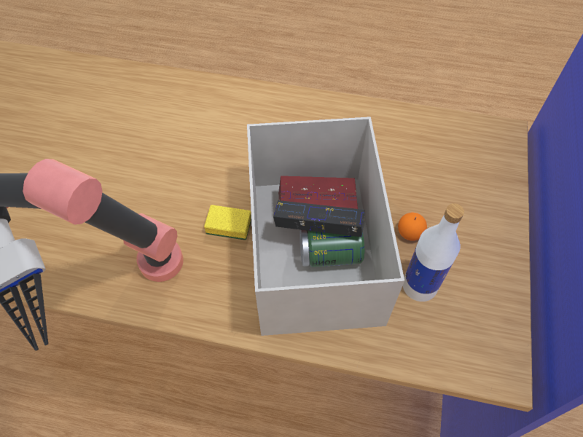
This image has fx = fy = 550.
Range to the sponge at (228, 222) (cm)? Roughly is fine. Don't use digits.
one hundred twenty-three centimetres

How far back from the lens is the jar at (330, 249) (cm)? Roughly is fine. Don't use digits.
one hundred fourteen centimetres

Camera-to-surface at (556, 279) range (cm)? Roughly is fine. Don't use digits.
one hundred ten centimetres

Camera-to-bottle at (433, 256) range (cm)? Roughly is fine. Don't use digits.
one hundred one centimetres

the depth at the box at (319, 218) (cm)? Roughly is fine. Don't use digits.
one hundred twelve centimetres

Find the real distance, not the image one, between the box at (319, 218) and the surface at (278, 139). Report lengths in cm. Roughly is fine. Don't use digits.
twenty centimetres

What is the depth value of the surface at (270, 201) (cm)? Roughly is fine. Don't use digits.
one hundred thirty centimetres

